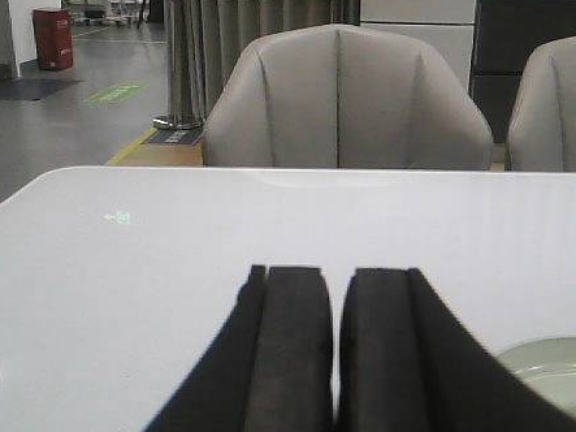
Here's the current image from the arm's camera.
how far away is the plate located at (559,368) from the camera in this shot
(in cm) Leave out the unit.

42.6

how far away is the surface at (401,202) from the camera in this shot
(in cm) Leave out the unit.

75.9

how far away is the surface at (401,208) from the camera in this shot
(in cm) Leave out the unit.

74.2

